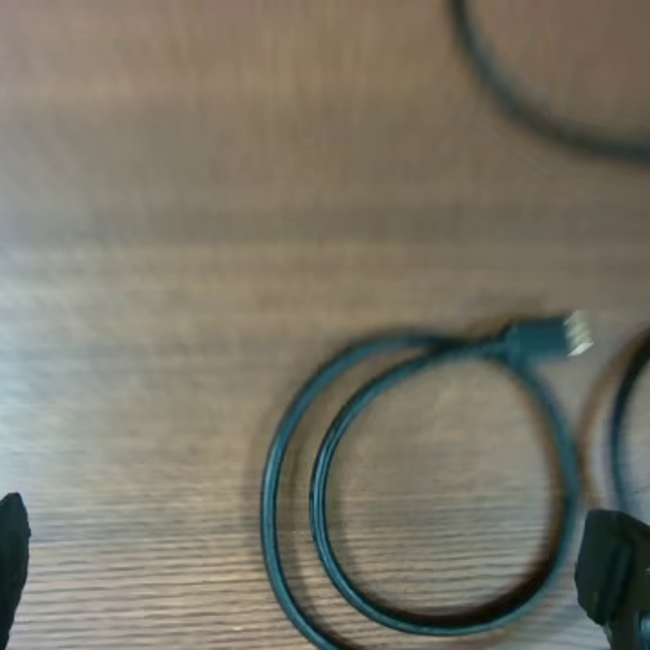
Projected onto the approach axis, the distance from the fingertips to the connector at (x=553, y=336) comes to 0.120 m.
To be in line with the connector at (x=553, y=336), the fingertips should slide 0.087 m right.
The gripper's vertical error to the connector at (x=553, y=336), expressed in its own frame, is 0.021 m down.
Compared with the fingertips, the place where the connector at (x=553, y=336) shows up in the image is higher.
